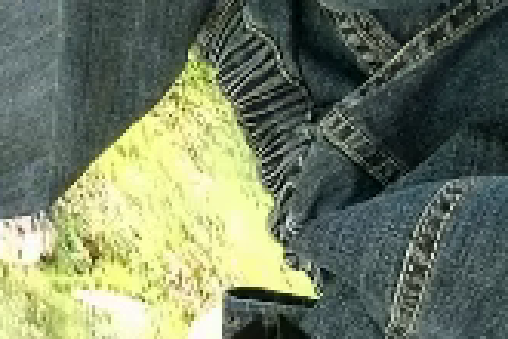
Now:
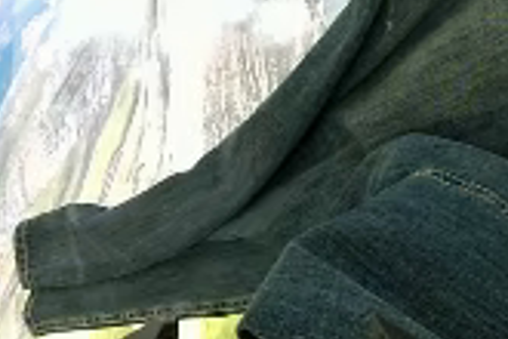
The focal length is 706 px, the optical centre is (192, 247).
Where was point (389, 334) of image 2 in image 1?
on the gripper
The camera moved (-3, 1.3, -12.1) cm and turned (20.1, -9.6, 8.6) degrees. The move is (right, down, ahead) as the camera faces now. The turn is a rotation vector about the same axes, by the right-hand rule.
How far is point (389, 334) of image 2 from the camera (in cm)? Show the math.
Same point in image 1: it moves with the camera, so can't triangulate
Depth ≈ 15.1 cm
